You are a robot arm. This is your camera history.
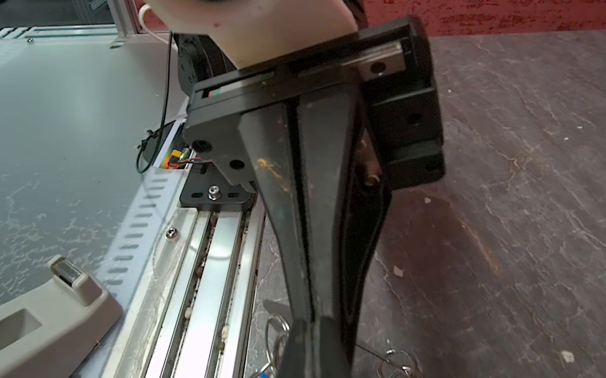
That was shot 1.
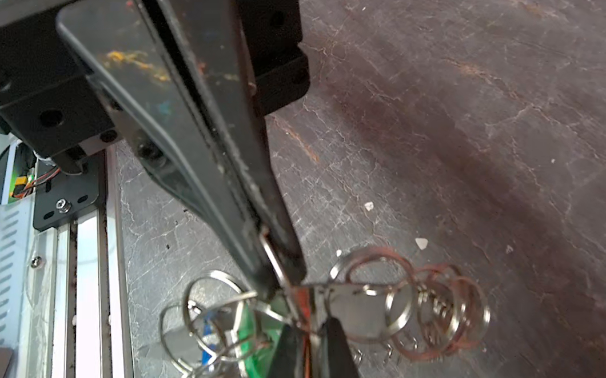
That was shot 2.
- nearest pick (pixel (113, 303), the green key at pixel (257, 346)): the green key at pixel (257, 346)
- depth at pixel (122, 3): 9.4 centimeters
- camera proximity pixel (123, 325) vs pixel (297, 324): pixel (297, 324)
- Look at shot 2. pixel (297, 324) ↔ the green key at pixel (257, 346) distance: 13.2 centimeters
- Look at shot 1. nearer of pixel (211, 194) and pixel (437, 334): pixel (437, 334)
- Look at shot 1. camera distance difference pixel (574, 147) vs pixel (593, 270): 9.3 centimeters
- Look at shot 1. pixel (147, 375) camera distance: 27.7 centimeters
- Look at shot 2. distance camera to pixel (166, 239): 35.4 centimeters
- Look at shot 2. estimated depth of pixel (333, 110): 37.3 centimeters
